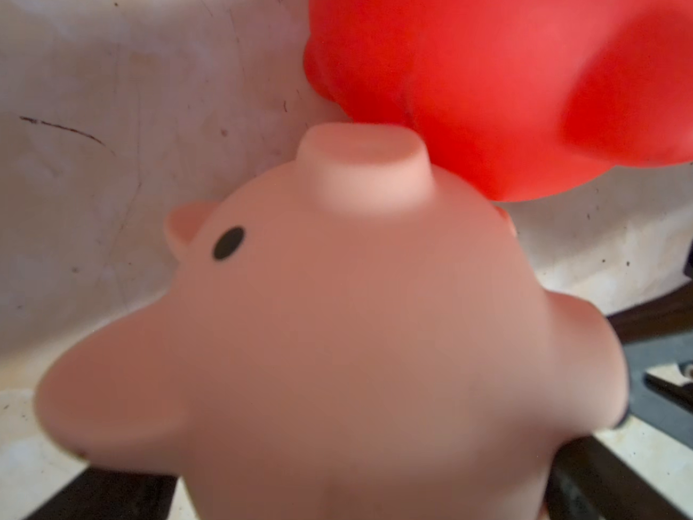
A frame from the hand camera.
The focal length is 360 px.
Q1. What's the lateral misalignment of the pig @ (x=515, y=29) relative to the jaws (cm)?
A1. The left/right displacement of the pig @ (x=515, y=29) relative to the tool tip is 3.2 centimeters to the right.

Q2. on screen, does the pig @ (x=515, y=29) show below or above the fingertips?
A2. The pig @ (x=515, y=29) appears above the fingertips in the picture.

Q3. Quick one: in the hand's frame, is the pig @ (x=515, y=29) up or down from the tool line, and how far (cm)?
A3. In the tool frame, the up-or-down offset from the tool line to the pig @ (x=515, y=29) is 8.7 centimeters up.

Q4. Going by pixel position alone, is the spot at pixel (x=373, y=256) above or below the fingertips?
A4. In the 2D image, the spot at pixel (x=373, y=256) is above the fingertips.

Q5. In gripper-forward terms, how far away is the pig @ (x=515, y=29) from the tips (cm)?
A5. Looking down the gripper's axis, the fingertips are behind the pig @ (x=515, y=29) by 1.7 centimeters.

